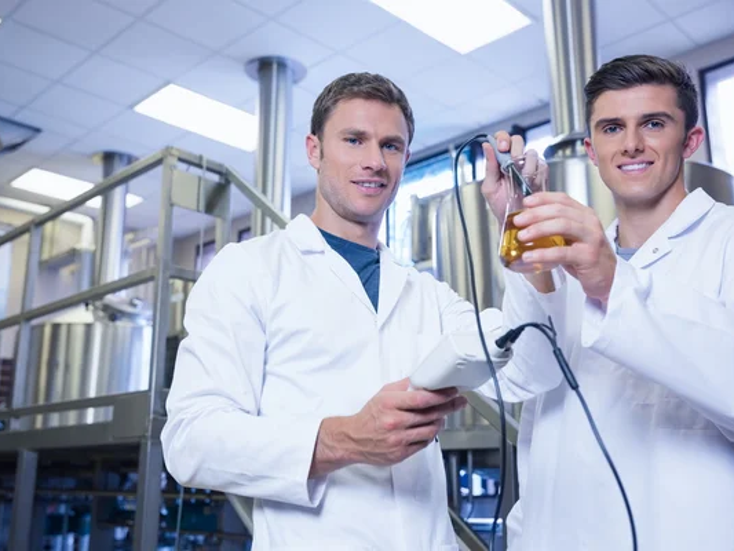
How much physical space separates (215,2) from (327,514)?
317 cm

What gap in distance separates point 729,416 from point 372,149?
652 millimetres

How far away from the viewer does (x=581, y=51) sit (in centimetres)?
258

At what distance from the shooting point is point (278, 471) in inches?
36.2

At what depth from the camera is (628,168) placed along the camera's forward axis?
101cm

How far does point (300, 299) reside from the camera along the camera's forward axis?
3.60ft

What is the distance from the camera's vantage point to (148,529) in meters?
1.74

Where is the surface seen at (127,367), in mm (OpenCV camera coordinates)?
(-1129, 431, 3475)

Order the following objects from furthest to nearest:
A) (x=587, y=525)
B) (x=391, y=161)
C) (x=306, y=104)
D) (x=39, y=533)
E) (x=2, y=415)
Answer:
1. (x=306, y=104)
2. (x=39, y=533)
3. (x=2, y=415)
4. (x=391, y=161)
5. (x=587, y=525)

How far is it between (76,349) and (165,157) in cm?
181

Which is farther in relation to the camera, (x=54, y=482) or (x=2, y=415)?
(x=54, y=482)

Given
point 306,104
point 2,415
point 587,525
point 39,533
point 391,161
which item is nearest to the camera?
point 587,525

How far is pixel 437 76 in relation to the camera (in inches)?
171

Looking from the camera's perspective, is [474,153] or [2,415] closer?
[2,415]

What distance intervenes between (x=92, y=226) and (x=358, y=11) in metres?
3.33

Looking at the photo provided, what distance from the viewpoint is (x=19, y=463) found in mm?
2490

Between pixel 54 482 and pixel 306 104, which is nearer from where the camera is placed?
pixel 54 482

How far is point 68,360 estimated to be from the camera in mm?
3419

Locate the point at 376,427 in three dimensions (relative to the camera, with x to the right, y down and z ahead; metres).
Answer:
(0.01, 0.18, 0.85)

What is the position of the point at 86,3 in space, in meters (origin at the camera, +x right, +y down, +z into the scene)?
(-1.38, -1.33, 3.62)

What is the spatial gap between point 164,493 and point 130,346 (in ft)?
4.10

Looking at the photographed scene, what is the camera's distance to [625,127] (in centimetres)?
102

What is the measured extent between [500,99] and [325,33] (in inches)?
51.6
